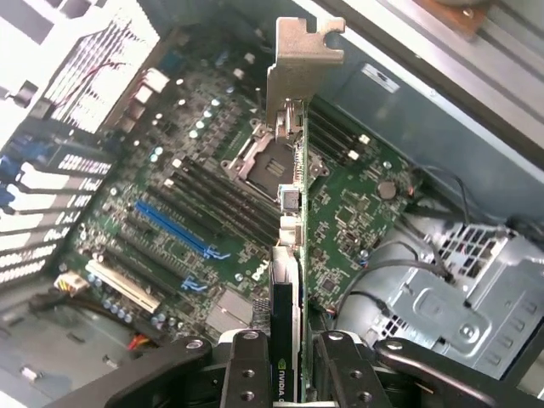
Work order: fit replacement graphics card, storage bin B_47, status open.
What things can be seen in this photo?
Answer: A computer case with a green circuit board, slots, cables and metal panels, plus a card held by a black gripper.
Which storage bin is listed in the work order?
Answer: B_47
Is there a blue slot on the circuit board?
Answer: Yes, there is.
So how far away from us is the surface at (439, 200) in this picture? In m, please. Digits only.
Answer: 0.384
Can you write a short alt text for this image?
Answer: A robot gripper holds an expansion card above the inside of an open desktop computer.
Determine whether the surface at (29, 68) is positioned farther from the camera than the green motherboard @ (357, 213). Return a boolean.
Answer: false
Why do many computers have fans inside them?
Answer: Fans move air through the computer to carry heat away from its parts.
